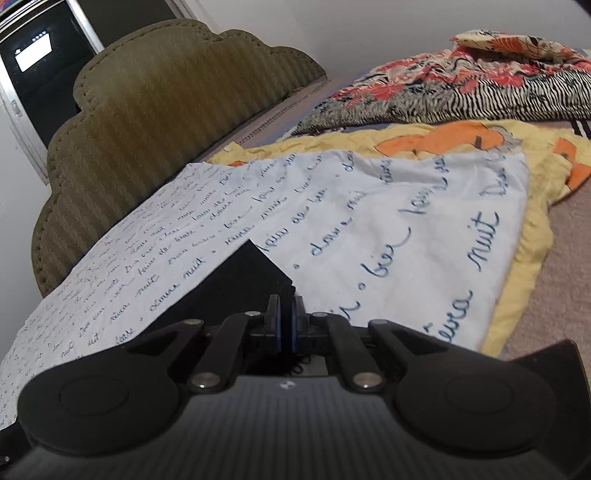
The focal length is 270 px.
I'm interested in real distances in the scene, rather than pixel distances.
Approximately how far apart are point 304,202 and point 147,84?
122.5 centimetres

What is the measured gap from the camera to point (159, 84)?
1077 mm

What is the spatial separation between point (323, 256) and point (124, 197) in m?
1.171

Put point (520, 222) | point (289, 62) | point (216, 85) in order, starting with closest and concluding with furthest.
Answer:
point (520, 222) < point (216, 85) < point (289, 62)

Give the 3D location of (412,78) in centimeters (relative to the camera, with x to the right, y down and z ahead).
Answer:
(34.0, -44.2, 60.6)

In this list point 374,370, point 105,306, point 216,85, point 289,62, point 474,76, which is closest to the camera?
point 374,370

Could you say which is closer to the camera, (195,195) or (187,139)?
(195,195)

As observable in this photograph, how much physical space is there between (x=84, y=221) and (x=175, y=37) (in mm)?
1039

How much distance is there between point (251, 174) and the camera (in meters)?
0.509

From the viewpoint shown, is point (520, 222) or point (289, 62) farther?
point (289, 62)

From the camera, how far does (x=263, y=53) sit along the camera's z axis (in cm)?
142.7

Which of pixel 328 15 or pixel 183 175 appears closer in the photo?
pixel 183 175

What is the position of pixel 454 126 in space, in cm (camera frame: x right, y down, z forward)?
(22.4, -15.2, 30.0)

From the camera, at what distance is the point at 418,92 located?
1.655ft

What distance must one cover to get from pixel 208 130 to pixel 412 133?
1.207m

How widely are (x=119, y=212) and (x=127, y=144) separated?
312 millimetres

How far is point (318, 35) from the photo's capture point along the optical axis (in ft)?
4.907

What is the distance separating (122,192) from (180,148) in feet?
1.169

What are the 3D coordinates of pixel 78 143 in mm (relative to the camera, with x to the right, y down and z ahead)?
(-924, -417, 888)

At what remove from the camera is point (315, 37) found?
1530 millimetres

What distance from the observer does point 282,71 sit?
1537mm

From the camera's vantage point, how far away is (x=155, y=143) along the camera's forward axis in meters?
1.135

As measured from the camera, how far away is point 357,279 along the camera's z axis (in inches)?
7.52
